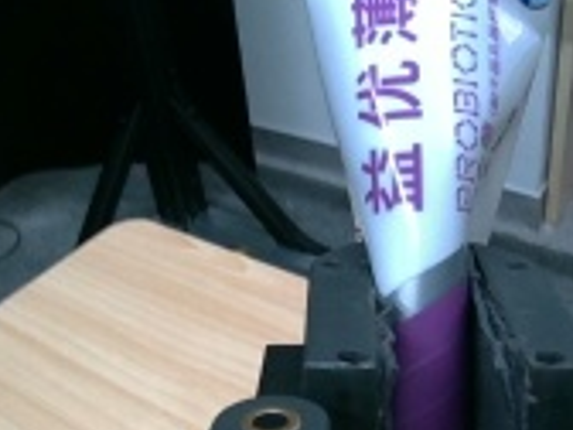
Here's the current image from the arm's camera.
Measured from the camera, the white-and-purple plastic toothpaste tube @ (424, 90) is 8.8cm away.
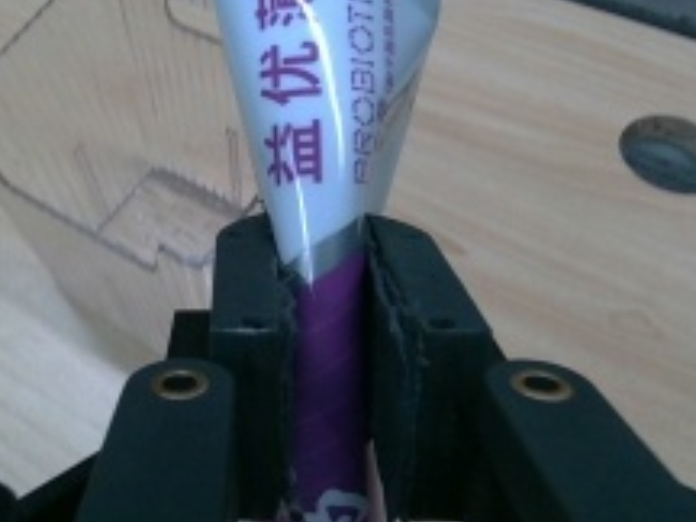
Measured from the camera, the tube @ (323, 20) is 9.0cm away.
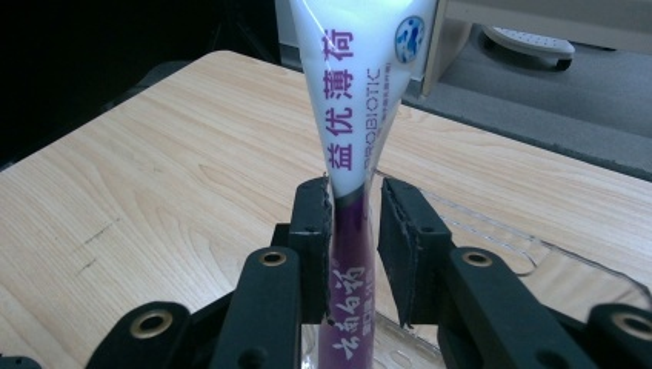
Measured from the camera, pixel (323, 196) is 9.3cm away.
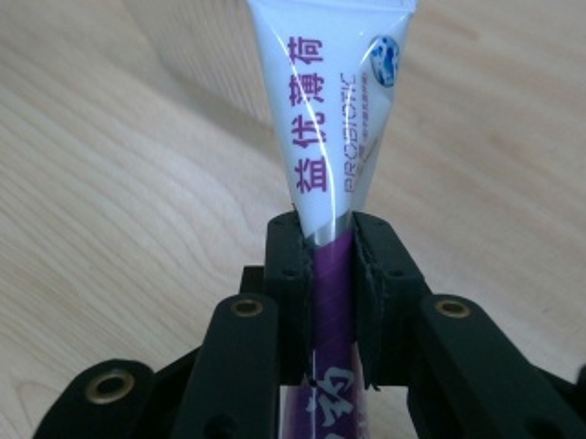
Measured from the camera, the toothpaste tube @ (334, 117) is 9.1cm away.
